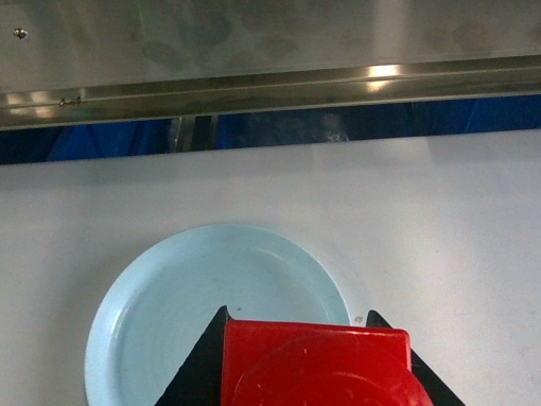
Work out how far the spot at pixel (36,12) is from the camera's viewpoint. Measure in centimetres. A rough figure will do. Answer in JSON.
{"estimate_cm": 26}
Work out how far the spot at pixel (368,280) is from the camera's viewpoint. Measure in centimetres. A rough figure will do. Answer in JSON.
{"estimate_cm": 33}
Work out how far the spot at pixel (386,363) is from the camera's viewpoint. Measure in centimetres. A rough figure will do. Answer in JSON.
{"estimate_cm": 7}
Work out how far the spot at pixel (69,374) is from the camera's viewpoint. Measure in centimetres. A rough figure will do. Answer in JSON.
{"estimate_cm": 29}
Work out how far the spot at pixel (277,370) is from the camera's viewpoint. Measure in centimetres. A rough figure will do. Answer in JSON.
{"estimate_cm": 7}
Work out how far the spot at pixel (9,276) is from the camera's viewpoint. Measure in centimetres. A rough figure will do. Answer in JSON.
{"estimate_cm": 34}
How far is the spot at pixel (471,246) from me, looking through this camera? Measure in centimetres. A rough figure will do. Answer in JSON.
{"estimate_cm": 34}
